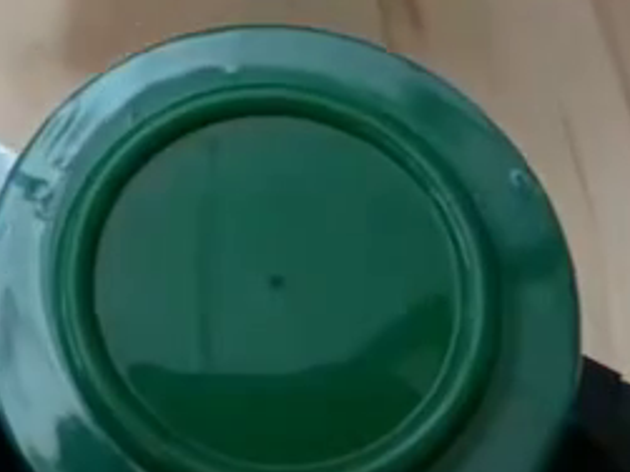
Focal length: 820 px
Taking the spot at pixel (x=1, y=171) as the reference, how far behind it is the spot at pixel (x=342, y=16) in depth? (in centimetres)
~14.6 cm

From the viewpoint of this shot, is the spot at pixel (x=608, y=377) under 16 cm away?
yes

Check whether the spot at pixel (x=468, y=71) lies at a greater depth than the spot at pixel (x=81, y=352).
yes

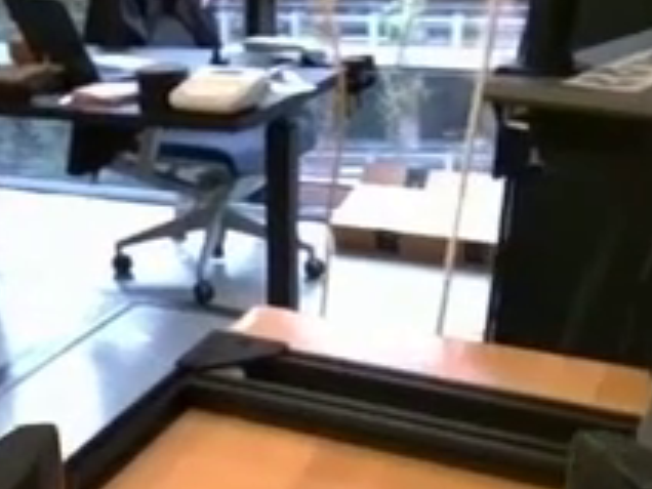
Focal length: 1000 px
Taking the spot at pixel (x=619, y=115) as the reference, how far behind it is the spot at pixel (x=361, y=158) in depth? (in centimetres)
~274.7 cm

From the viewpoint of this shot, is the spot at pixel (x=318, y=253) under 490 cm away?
yes

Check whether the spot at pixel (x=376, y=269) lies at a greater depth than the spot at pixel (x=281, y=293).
yes

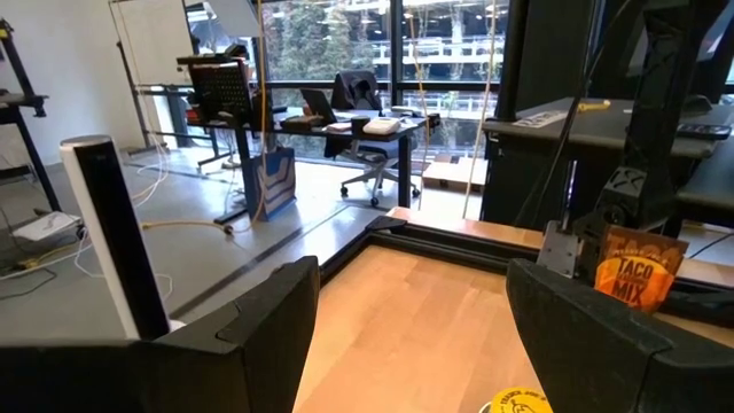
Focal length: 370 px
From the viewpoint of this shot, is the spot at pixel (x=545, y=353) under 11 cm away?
yes

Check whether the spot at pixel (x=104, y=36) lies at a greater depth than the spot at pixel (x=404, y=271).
yes

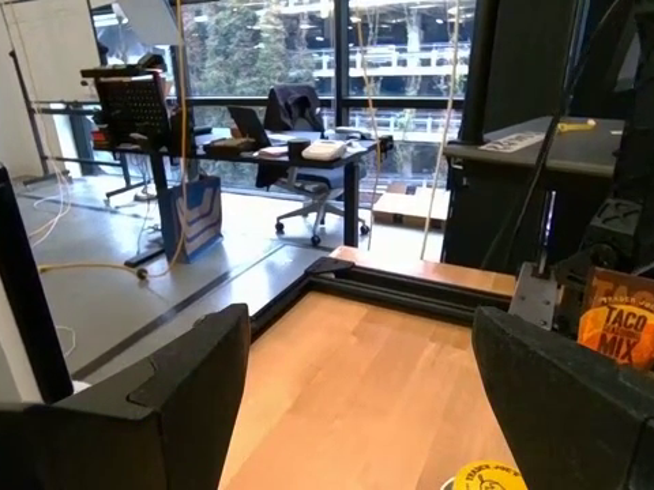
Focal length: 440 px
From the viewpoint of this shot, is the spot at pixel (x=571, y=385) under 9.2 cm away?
yes

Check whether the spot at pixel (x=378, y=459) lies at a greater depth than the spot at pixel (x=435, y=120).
no

